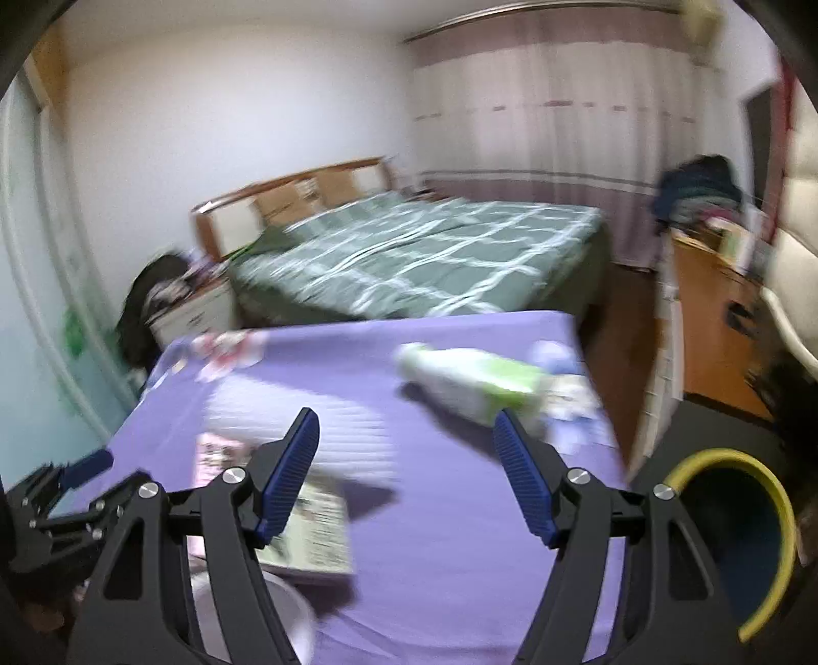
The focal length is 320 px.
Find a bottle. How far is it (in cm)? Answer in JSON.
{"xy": [473, 382], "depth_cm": 24.4}
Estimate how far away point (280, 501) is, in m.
0.071
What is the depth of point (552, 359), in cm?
30.7
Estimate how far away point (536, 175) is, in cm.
246.6
